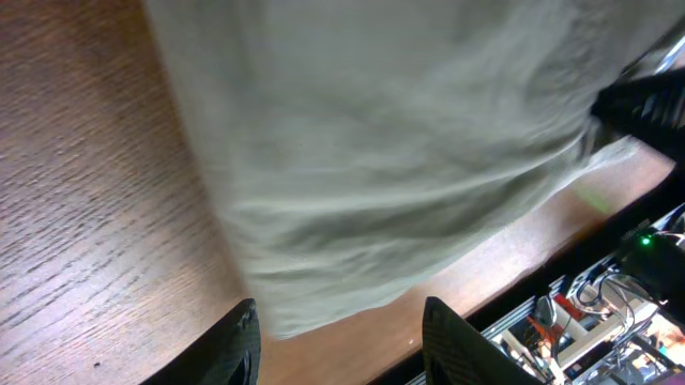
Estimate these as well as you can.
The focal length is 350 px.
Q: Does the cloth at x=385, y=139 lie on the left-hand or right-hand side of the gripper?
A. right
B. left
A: A.
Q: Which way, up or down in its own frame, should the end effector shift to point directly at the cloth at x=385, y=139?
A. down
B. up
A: B.
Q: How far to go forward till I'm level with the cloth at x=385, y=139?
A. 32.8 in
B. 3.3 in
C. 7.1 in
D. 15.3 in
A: B.
